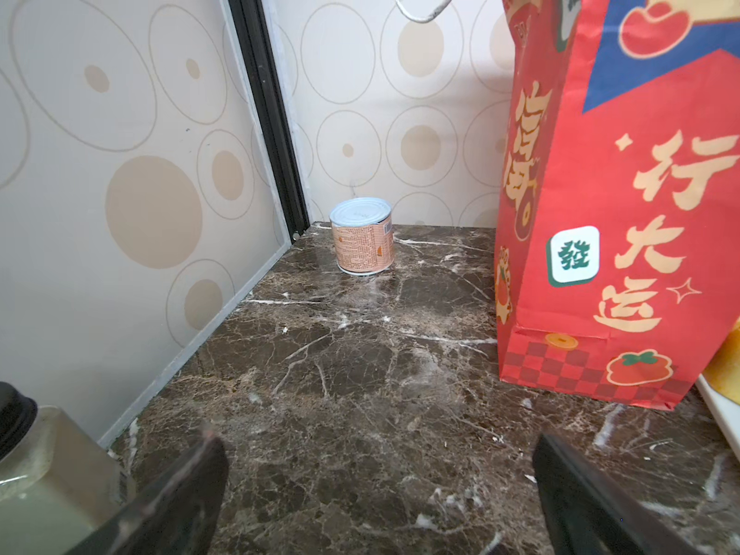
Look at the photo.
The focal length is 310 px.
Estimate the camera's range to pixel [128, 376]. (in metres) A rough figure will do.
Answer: 0.31 metres
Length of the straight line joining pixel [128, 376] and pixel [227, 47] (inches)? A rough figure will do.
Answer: 15 inches
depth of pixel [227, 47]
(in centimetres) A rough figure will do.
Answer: 40 centimetres
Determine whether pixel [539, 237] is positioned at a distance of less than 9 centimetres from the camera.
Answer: no
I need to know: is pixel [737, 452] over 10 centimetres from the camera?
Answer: yes
